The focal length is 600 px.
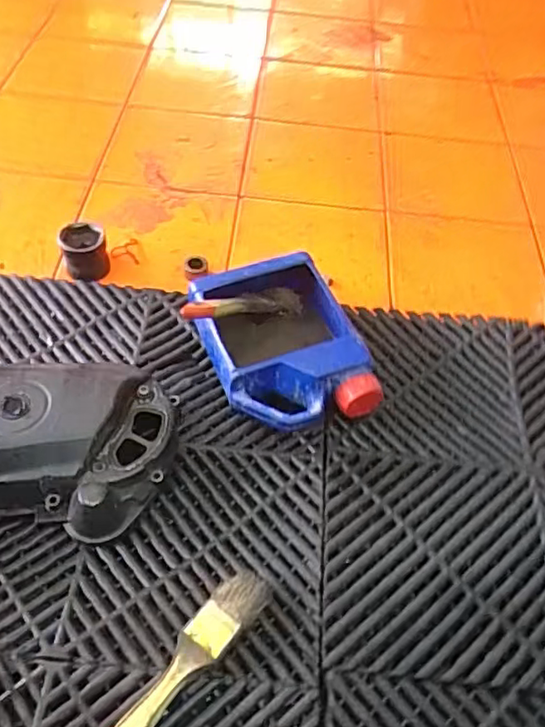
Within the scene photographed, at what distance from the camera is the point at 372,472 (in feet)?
1.854

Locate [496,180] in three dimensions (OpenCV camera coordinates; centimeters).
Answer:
(29.8, -24.3, 82.4)

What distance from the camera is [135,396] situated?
0.546 metres

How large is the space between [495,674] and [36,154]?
97.9cm

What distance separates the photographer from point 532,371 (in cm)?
65.5

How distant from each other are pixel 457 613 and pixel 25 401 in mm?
406

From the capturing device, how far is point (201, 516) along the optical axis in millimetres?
532

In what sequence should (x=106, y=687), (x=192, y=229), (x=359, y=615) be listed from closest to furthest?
(x=106, y=687), (x=359, y=615), (x=192, y=229)

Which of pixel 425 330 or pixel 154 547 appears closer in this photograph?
pixel 154 547

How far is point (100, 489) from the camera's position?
1.637ft

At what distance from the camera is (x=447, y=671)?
0.456m

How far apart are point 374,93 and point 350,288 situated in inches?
16.73

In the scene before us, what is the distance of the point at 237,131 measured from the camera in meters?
0.908

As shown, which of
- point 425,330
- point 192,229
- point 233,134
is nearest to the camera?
point 425,330

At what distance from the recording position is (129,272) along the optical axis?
2.352 ft

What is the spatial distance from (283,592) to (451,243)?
48.7 cm

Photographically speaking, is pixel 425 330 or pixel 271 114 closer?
pixel 425 330

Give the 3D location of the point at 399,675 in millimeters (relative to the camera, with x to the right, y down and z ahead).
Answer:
(98, 241, 452)

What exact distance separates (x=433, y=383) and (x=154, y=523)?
324 mm

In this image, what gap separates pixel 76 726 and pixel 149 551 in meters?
0.141

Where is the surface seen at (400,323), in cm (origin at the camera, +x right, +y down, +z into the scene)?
(14.3, -4.4, 67.6)

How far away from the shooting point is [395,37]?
3.723ft

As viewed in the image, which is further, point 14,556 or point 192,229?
point 192,229
